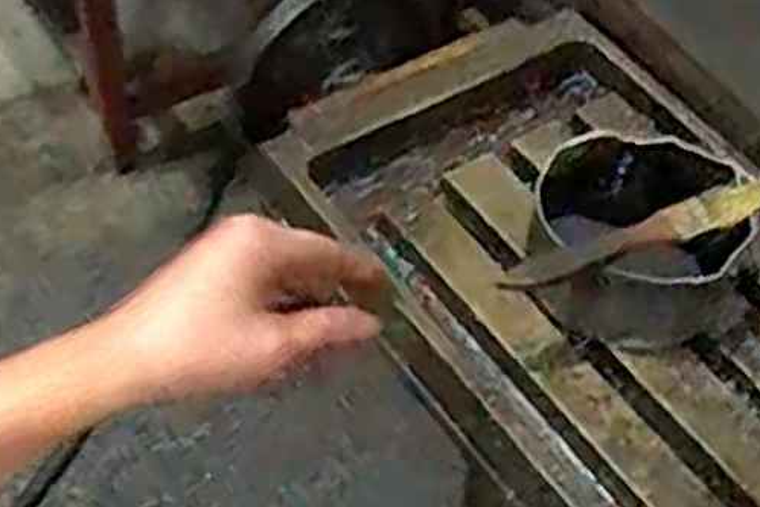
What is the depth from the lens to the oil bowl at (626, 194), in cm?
59.0
